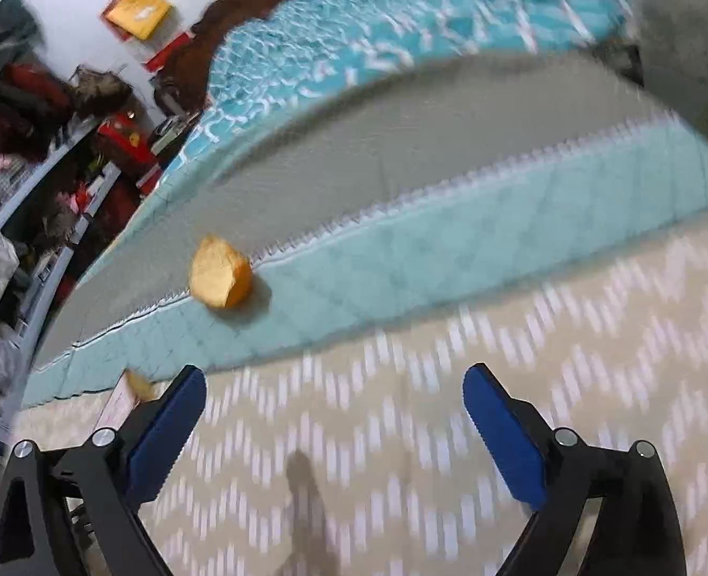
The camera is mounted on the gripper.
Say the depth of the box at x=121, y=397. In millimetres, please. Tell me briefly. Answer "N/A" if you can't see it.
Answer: The camera is 175 mm from the box at x=121, y=397.
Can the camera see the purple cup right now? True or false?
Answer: False
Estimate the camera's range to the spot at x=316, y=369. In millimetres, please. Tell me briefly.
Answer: About 160 mm.
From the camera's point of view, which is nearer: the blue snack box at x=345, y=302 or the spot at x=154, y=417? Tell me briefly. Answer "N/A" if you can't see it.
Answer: N/A
